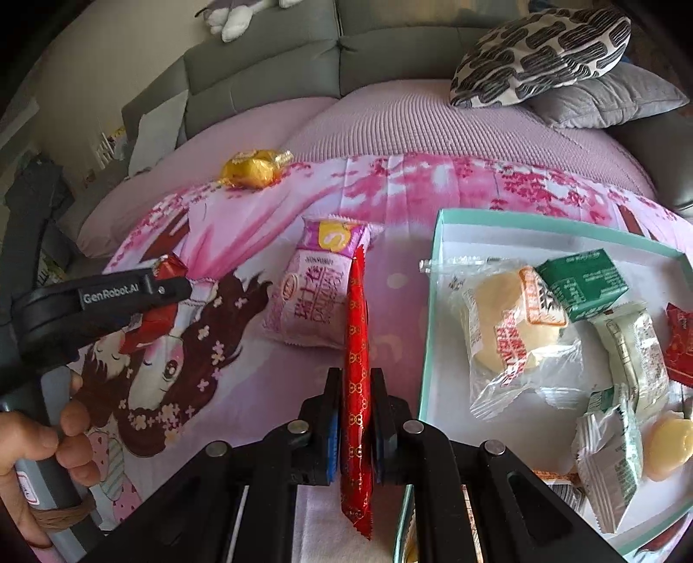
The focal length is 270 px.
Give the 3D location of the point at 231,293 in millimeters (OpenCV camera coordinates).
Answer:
(-105, -10, 219)

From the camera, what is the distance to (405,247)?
200 millimetres

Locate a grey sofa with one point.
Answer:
(302, 64)

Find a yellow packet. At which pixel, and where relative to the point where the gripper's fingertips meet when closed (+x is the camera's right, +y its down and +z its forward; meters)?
[255,169], offset (-0.121, -0.208, 0.158)

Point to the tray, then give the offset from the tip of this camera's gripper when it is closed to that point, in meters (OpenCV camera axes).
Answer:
(437, 303), offset (0.046, -0.038, 0.013)

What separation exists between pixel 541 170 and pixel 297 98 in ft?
2.749

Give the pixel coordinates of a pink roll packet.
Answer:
[318,294]

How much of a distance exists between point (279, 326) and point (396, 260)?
97mm

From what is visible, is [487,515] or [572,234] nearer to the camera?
[487,515]

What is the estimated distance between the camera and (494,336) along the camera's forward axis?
96mm

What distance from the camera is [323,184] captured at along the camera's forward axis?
27.7 centimetres

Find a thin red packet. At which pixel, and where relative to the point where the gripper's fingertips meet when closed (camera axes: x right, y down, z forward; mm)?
[357, 381], offset (1, -9, -35)

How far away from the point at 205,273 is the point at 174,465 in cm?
18.5

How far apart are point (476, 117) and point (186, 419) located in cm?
51.6

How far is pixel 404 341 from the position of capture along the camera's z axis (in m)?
0.162

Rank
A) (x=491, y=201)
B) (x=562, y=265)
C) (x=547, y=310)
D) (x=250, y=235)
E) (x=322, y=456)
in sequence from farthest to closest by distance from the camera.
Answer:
(x=250, y=235) → (x=491, y=201) → (x=562, y=265) → (x=547, y=310) → (x=322, y=456)

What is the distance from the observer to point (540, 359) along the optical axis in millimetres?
88

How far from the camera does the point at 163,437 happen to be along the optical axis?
0.516 feet

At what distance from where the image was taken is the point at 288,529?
42 millimetres

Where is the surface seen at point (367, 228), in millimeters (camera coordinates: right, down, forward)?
(12, -55, 183)

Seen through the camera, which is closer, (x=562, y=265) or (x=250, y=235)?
(x=562, y=265)

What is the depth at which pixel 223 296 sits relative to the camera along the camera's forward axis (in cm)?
21.9
